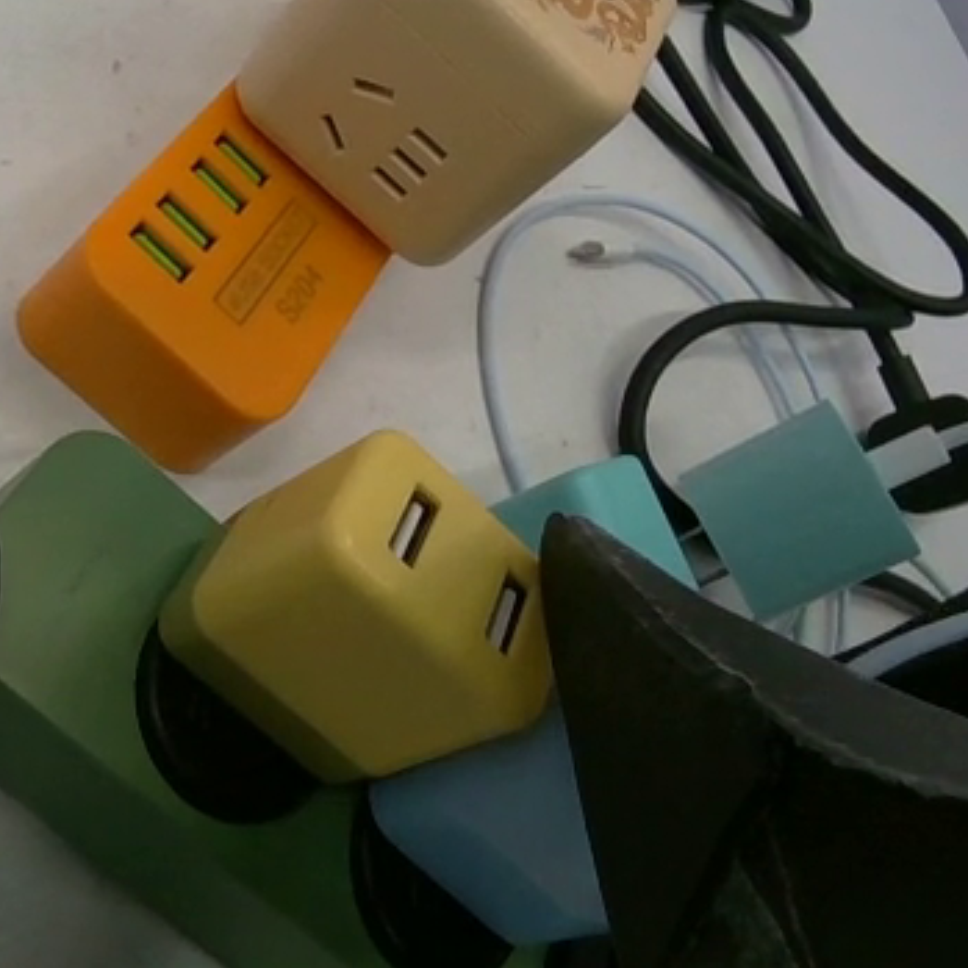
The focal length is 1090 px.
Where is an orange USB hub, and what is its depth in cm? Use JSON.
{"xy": [206, 295], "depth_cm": 19.5}
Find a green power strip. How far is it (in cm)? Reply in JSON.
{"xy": [95, 531], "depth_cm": 16.7}
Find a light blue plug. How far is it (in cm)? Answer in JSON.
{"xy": [489, 816], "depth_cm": 15.0}
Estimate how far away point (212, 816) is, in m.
0.157
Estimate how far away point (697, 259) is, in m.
0.355
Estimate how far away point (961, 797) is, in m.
0.057
